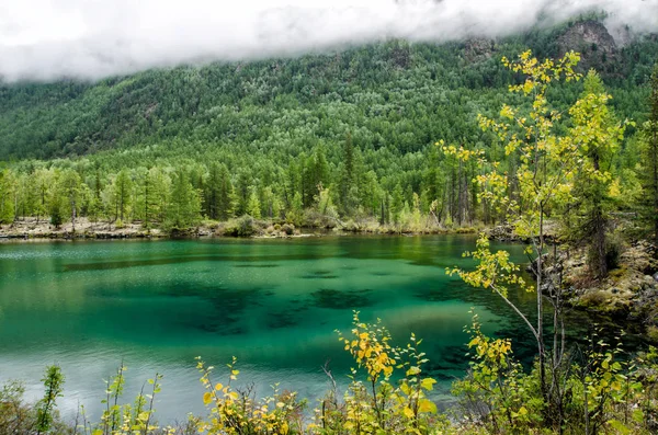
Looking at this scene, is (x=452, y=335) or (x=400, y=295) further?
(x=400, y=295)

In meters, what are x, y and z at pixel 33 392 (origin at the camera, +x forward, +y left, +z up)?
(14.07, 9.79, -5.82)

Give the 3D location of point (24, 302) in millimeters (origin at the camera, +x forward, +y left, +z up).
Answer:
(26828, 19230, -5405)

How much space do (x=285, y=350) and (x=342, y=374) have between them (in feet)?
12.4

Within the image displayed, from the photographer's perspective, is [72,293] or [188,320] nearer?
[188,320]

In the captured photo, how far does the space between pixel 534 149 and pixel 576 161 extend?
89 centimetres

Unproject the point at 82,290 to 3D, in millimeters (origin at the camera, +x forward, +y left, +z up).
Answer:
(30969, 17959, -5360)

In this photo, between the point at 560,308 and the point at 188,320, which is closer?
the point at 560,308

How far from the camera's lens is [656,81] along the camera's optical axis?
2819 centimetres

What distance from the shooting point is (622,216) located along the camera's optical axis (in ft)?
112

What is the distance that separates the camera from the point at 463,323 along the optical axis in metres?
22.2

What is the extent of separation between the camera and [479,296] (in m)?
29.1

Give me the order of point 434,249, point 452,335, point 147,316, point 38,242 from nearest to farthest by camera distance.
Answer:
point 452,335 → point 147,316 → point 434,249 → point 38,242

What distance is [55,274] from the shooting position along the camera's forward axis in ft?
124

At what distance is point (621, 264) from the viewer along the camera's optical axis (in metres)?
27.9

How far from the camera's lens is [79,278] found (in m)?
35.9

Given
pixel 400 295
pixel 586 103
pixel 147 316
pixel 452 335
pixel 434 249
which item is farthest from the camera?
pixel 434 249

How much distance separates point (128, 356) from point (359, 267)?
90.2 feet

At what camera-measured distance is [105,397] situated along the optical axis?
14.0 m

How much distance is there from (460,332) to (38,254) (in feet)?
174

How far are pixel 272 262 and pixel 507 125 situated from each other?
1608 inches

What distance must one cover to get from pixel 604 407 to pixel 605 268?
2387 cm

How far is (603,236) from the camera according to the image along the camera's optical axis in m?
27.3
